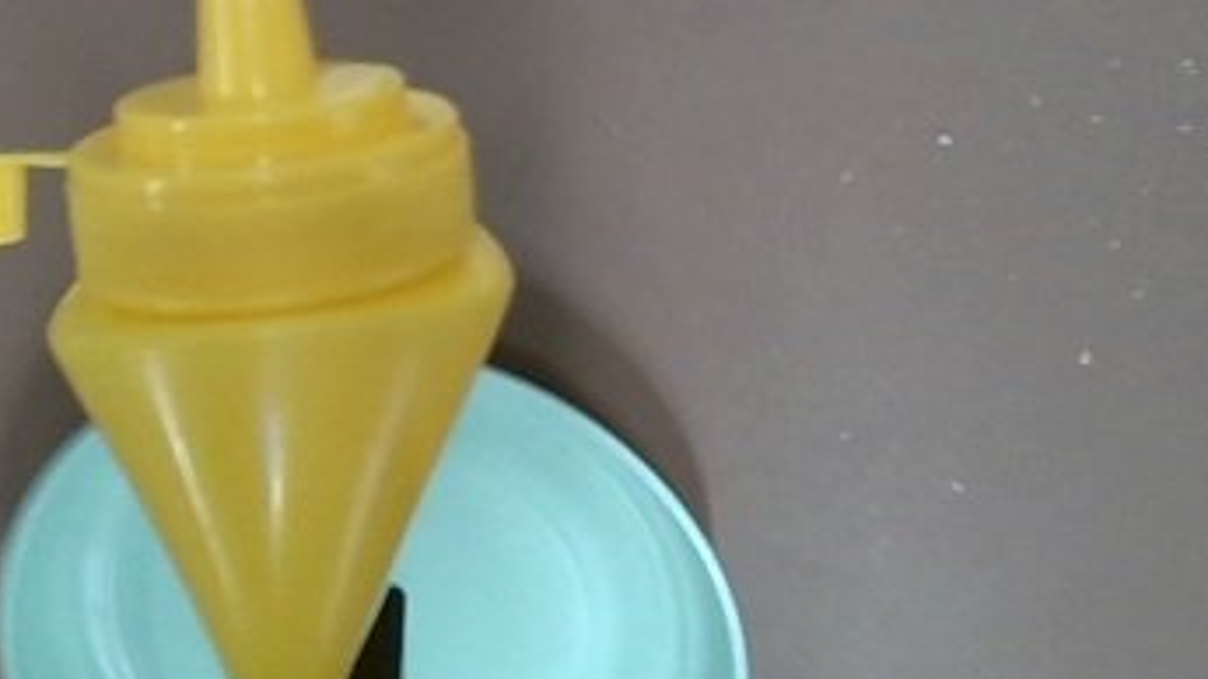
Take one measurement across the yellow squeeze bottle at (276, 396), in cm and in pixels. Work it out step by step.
Real span ≈ 3.7 cm
Endpoints: (51, 335), (443, 442)
Span in the image = sqrt((443 - 51)^2 + (442 - 335)^2) = 406 px
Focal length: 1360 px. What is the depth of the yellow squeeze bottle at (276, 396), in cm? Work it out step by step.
Depth = focal length * real span / span in the image = 1360 * 3.7 / 406 = 12.4 cm
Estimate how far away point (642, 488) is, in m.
0.33
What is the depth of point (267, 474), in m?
0.12
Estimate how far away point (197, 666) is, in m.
0.38
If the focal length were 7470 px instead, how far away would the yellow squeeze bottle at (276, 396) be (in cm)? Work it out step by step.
Depth = focal length * real span / span in the image = 7470 * 3.7 / 406 = 68.1 cm
